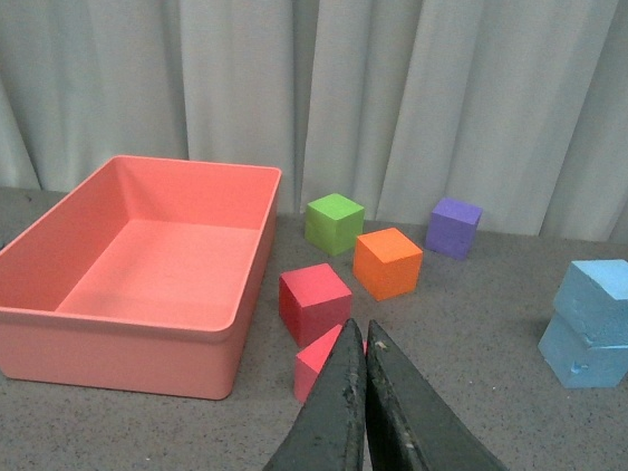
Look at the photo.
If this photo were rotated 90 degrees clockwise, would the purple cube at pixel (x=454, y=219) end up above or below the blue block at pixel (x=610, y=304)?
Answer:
above
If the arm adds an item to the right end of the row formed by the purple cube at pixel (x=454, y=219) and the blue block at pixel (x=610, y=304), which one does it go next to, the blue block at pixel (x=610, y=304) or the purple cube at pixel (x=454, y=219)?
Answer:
the blue block
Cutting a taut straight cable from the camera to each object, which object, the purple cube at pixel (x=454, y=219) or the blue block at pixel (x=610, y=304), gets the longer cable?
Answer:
the purple cube
